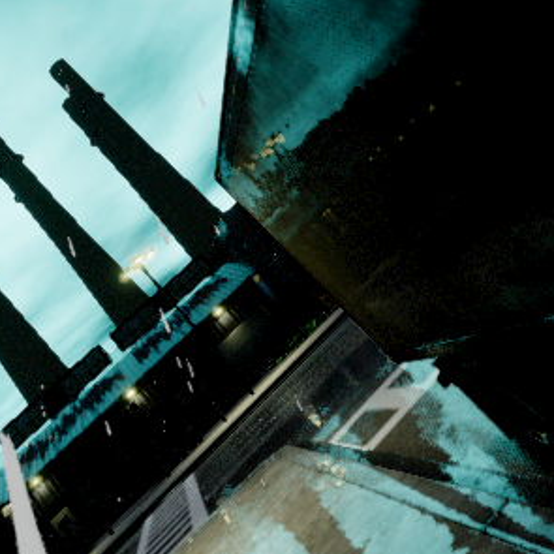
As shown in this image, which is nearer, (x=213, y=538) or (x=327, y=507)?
(x=327, y=507)

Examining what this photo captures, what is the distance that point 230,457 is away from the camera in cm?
2323

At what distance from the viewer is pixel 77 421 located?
4374 centimetres

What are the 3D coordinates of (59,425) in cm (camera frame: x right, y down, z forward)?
(-1637, 1091, 4551)

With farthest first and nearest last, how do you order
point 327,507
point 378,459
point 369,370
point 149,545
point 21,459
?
point 21,459
point 149,545
point 369,370
point 378,459
point 327,507

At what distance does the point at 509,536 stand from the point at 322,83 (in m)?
3.33

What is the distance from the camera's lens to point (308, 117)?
430 cm

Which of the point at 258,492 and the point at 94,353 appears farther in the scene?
the point at 94,353

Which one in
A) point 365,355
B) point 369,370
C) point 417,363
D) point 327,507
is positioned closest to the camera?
point 327,507

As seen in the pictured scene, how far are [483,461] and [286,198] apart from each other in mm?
3335

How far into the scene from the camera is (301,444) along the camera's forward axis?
14508 millimetres

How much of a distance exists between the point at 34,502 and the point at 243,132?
47664 millimetres

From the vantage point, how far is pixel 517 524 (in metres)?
4.90

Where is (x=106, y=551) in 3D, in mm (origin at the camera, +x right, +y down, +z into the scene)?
(-7675, 11756, 28099)

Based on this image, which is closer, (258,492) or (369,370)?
(258,492)

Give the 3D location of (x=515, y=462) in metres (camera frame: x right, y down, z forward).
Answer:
(2.09, 1.60, 6.42)

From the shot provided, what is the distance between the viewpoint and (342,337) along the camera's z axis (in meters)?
26.4

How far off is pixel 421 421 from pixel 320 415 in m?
6.68

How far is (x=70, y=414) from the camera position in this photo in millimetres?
45978

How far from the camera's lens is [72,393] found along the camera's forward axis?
50786mm

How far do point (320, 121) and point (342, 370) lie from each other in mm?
15313

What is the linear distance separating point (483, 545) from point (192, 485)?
71.1 feet

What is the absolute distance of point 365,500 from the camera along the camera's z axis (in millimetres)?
7727
